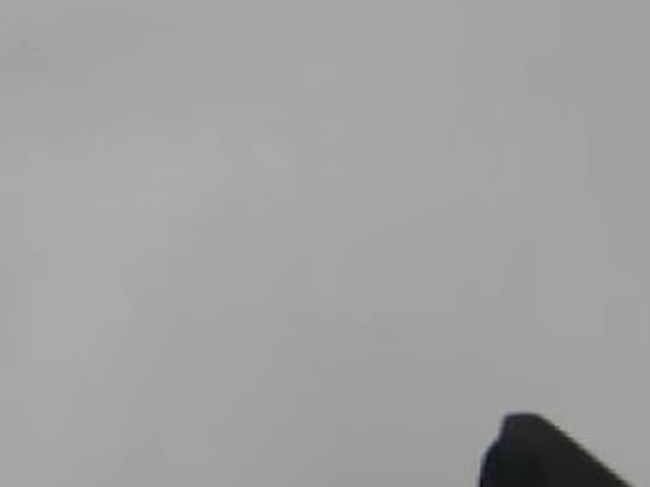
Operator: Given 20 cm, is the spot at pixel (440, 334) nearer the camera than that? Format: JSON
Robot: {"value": false}
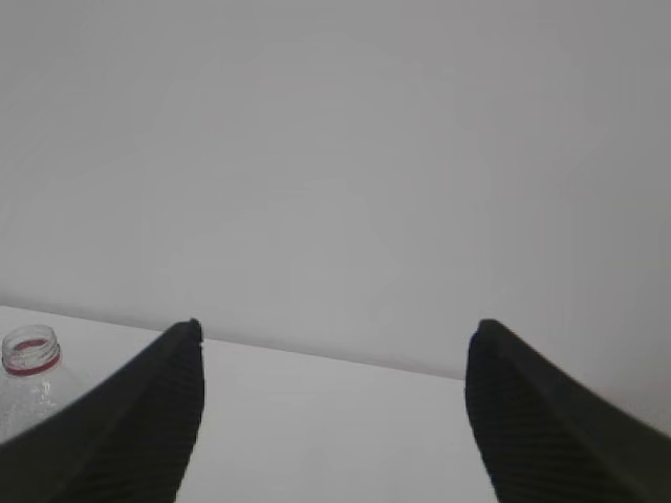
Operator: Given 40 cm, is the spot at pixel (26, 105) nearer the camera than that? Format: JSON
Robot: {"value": false}
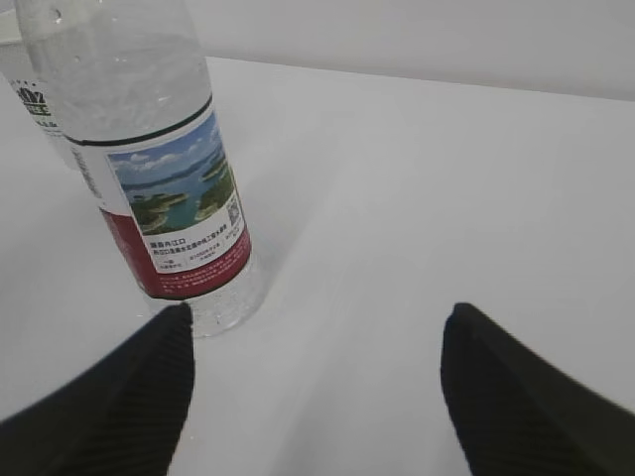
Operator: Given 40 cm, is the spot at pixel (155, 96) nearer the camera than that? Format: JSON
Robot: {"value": true}
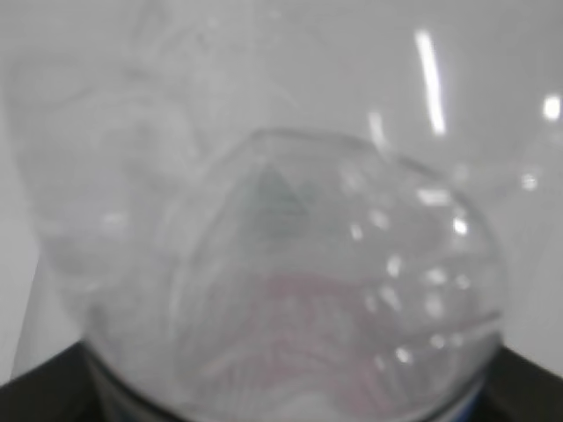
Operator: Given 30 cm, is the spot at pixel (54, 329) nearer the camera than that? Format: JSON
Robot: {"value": false}
